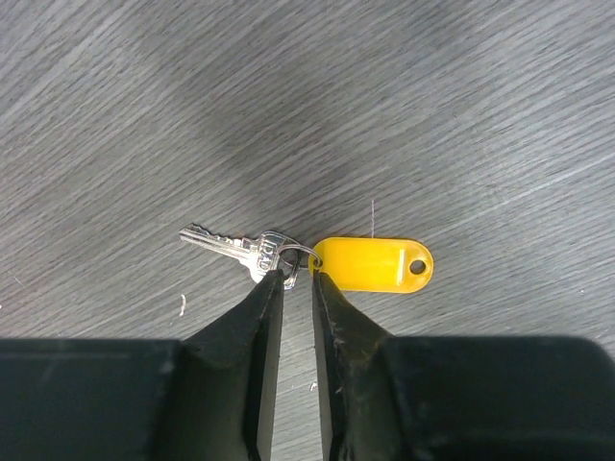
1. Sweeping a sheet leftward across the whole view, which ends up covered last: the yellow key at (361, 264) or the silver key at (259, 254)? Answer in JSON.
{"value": "the silver key"}
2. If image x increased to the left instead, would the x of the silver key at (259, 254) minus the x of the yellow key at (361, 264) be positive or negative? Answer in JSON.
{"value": "positive"}
